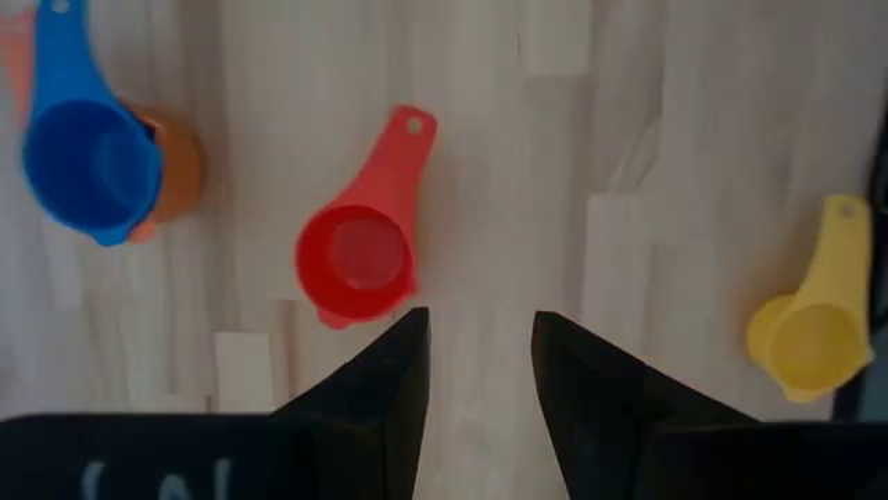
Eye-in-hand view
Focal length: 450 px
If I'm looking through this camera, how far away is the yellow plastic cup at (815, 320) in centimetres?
~31.2 centimeters

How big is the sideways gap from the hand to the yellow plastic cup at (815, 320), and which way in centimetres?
24.8 centimeters to the right

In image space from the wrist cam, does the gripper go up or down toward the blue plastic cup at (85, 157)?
Up

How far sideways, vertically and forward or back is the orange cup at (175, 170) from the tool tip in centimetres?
17.9 centimeters to the left, 1.0 centimeters up and 17.9 centimeters forward

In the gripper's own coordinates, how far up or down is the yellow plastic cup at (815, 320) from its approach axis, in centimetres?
9.4 centimeters down

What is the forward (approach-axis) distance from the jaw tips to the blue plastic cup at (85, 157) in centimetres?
~19.1 centimeters

